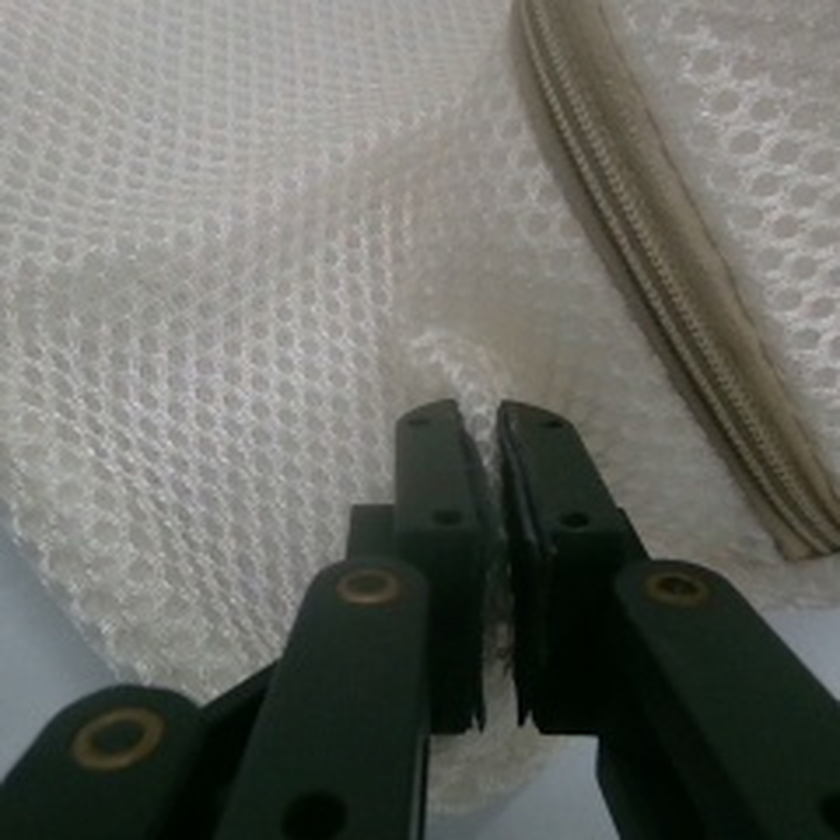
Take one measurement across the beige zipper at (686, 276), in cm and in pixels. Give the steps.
Real span ≈ 1.1 cm
Edge pixels: (640, 300), (721, 259)
Span in the image = √((721 − 640)² + (300 − 259)²) = 91 px
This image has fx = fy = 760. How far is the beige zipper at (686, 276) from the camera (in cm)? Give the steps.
Distance = focal length × real span / span in the image = 760 × 1.1 / 91 = 9.2 cm
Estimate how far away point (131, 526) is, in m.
0.12
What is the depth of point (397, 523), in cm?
7.8
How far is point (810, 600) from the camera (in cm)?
11.5
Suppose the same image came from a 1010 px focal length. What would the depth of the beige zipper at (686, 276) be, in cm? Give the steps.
Distance = focal length × real span / span in the image = 1010 × 1.1 / 91 = 12.2 cm
